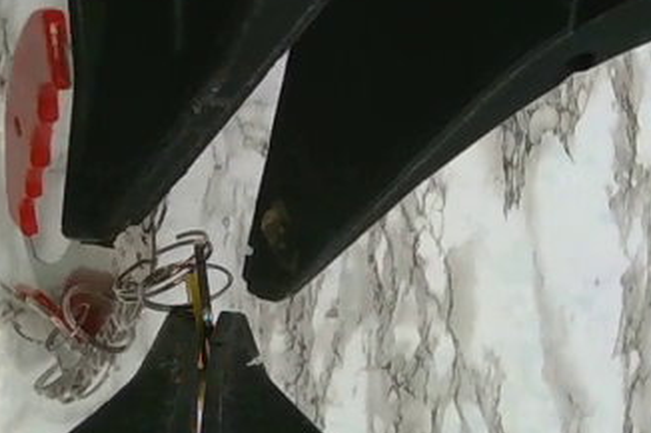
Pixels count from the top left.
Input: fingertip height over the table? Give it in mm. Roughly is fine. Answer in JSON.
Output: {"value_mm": 176}
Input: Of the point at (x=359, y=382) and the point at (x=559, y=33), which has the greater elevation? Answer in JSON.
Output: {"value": "point at (x=559, y=33)"}
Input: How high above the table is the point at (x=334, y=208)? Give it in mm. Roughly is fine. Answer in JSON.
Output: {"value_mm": 174}
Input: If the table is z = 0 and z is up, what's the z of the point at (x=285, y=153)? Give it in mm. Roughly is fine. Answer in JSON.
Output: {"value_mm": 160}
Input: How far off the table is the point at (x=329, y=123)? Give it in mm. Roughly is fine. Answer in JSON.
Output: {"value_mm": 169}
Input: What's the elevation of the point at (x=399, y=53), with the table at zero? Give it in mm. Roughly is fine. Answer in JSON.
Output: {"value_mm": 181}
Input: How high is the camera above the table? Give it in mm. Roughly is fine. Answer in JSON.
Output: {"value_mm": 312}
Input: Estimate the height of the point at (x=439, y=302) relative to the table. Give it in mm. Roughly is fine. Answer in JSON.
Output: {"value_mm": 0}
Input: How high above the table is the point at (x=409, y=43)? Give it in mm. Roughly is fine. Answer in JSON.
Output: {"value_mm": 183}
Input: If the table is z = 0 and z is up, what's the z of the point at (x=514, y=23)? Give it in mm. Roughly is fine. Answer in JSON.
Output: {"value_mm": 201}
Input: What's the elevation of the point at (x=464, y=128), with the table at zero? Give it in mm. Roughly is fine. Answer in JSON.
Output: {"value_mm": 193}
